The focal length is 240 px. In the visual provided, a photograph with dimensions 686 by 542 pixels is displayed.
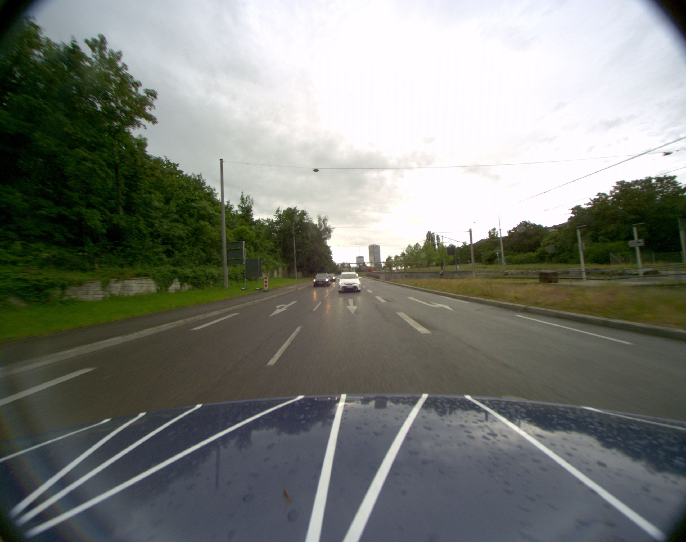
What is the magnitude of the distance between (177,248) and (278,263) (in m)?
21.5

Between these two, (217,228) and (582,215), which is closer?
(217,228)

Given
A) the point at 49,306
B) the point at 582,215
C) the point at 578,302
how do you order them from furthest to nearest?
the point at 582,215
the point at 49,306
the point at 578,302

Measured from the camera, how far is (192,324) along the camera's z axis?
839 cm

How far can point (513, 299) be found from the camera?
10.1 meters

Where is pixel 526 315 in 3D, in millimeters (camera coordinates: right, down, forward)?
(6084, 1378, 8045)

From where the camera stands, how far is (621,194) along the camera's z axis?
141 ft

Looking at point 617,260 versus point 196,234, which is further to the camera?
point 617,260

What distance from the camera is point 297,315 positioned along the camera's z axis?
9821 millimetres

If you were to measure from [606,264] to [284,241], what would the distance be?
197 feet

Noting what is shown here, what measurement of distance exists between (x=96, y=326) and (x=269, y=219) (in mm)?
49794

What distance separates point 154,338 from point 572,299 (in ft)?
42.8

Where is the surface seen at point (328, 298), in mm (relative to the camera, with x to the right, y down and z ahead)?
(-1025, 1595, 15661)

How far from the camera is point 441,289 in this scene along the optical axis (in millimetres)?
17106

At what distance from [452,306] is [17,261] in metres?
18.1

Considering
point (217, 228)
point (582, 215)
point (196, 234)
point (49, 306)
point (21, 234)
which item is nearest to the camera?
point (49, 306)

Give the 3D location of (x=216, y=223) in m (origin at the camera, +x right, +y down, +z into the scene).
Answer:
(-16.44, -6.43, 31.07)

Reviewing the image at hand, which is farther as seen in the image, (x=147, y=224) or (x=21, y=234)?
(x=147, y=224)

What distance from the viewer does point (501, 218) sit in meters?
49.0

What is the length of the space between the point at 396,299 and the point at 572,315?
7.86 meters

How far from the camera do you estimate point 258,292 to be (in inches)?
787

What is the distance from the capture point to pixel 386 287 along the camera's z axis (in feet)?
81.3

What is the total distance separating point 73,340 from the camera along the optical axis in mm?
6308
